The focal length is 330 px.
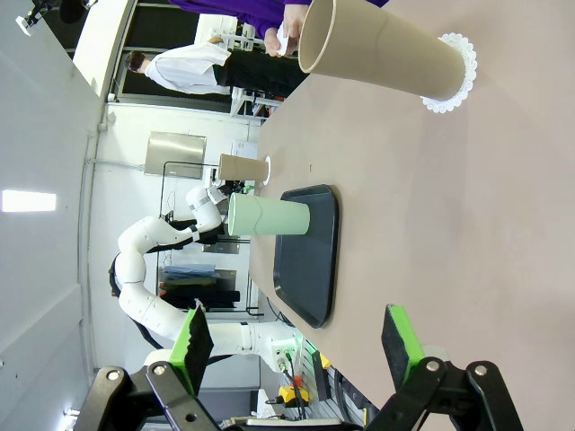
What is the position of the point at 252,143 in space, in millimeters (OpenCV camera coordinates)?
(-578, -1155, 4538)

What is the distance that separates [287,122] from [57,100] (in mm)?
2958

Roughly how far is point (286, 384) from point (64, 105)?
3.329 meters

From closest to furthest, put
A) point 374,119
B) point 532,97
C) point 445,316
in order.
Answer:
point 532,97 → point 445,316 → point 374,119

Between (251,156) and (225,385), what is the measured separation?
3311 millimetres

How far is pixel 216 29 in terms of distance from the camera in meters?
2.807

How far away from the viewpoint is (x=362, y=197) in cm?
47.6

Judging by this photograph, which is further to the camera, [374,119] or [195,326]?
[374,119]

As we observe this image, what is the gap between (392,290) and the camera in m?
0.390

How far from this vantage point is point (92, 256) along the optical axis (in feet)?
12.270

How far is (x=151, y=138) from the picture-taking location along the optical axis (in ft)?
13.347

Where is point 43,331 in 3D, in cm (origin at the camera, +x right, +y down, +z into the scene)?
(-237.9, 102.9, 235.2)

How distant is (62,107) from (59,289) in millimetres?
1917

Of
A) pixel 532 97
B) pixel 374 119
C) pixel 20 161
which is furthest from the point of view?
pixel 20 161

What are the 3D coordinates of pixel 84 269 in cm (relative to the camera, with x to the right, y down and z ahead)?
(-262.2, 57.5, 350.2)

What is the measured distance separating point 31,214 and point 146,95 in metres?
2.559

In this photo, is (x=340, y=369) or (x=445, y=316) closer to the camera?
(x=445, y=316)

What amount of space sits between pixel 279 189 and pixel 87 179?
3685mm

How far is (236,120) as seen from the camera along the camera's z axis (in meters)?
4.467

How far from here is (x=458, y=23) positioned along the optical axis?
27.8 cm

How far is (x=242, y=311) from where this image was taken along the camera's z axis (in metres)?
4.404

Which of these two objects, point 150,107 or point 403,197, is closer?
point 403,197

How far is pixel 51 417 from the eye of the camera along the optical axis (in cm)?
220.7
